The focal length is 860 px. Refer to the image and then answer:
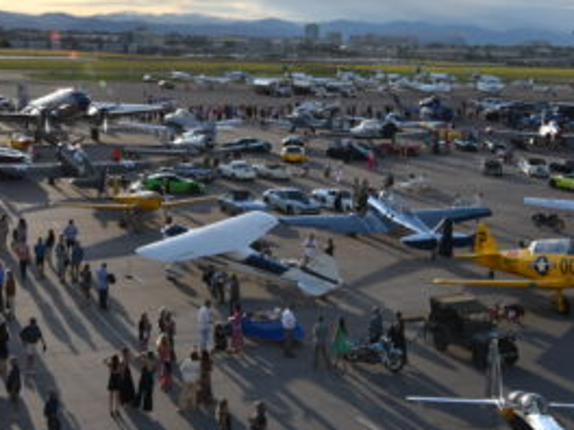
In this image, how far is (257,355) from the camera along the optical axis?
20453 millimetres

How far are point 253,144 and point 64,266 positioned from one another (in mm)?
26186

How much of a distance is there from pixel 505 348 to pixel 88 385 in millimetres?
9452

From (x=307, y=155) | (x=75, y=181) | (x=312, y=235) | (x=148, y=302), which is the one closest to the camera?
(x=148, y=302)

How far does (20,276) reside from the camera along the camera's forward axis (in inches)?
990

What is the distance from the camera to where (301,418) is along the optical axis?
17.1m

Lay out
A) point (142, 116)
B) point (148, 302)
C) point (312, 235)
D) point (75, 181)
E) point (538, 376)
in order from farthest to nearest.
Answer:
1. point (142, 116)
2. point (75, 181)
3. point (312, 235)
4. point (148, 302)
5. point (538, 376)

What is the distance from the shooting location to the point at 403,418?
1743cm

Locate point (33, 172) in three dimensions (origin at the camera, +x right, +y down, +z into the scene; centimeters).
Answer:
(-1212, -202, 3990)

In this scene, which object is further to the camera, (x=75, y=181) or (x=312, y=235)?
(x=75, y=181)

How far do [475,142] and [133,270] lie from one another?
1493 inches

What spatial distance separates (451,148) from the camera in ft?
195

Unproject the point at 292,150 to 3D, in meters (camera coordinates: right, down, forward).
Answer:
(0.20, -3.70, 49.59)

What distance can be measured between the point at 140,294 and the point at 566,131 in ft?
167

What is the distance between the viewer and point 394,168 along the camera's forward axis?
50856 mm

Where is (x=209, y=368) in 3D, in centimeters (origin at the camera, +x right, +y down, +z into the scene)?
(-160, 310, 1745)

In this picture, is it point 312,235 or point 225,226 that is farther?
point 312,235

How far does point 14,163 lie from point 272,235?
15.1 m

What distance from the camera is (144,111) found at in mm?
64631

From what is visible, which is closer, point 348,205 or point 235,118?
point 348,205

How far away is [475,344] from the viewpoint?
20.4 meters

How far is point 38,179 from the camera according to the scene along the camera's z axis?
136 feet

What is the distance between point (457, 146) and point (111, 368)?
45.7m
